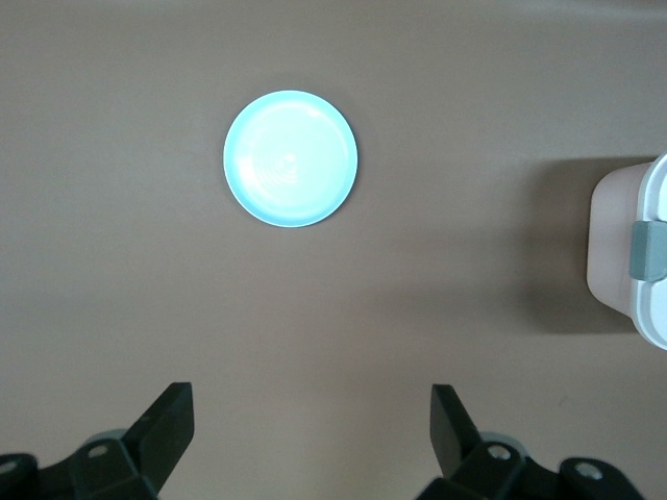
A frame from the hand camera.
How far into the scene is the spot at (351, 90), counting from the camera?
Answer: Looking through the camera, the spot at (351, 90) is about 0.561 metres away.
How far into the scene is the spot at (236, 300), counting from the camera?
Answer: Looking through the camera, the spot at (236, 300) is about 0.604 metres away.
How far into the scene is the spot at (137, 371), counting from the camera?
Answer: Looking through the camera, the spot at (137, 371) is about 0.622 metres away.
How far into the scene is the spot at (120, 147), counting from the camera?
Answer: Looking through the camera, the spot at (120, 147) is about 0.576 metres away.
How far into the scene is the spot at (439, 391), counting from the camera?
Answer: Looking through the camera, the spot at (439, 391) is about 0.142 metres away.
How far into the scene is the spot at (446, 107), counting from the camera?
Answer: Looking through the camera, the spot at (446, 107) is about 0.562 metres away.
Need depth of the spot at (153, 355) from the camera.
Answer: Measured from the camera, the spot at (153, 355) is 0.618 metres away.
